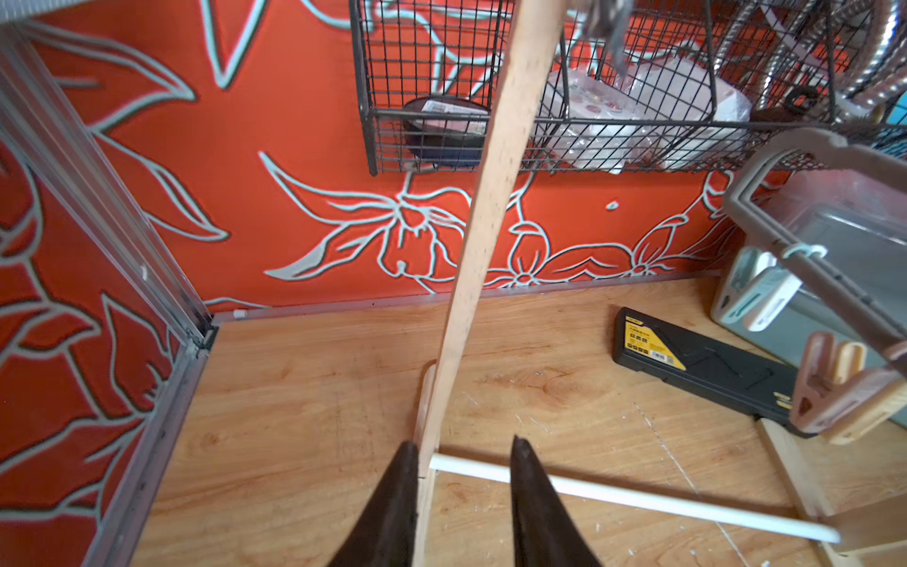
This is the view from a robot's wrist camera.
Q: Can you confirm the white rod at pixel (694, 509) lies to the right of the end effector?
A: yes
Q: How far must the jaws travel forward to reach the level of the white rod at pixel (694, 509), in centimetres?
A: The white rod at pixel (694, 509) is 12.9 centimetres ahead.
